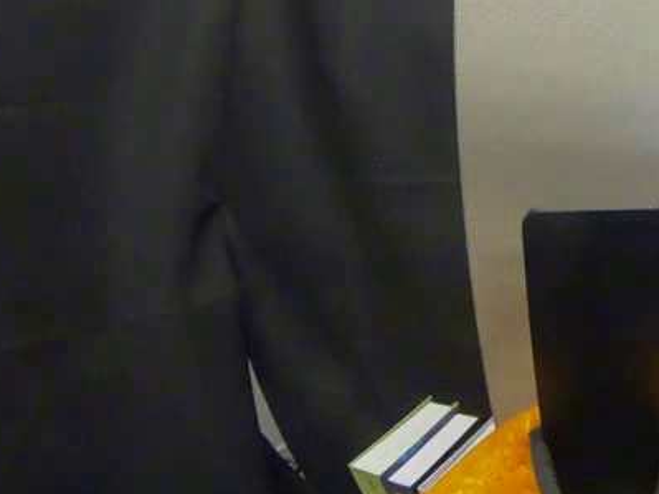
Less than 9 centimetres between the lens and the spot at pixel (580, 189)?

nope

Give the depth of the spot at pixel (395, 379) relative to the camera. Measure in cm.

About 82.1 centimetres from the camera.

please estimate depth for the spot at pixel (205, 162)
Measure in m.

It's roughly 0.960 metres from the lens.

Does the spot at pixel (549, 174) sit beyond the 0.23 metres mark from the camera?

nope

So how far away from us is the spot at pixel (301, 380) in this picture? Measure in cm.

The camera is 96.2 centimetres from the spot at pixel (301, 380).

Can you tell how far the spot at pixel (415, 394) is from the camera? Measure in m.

Looks like 0.802 metres.

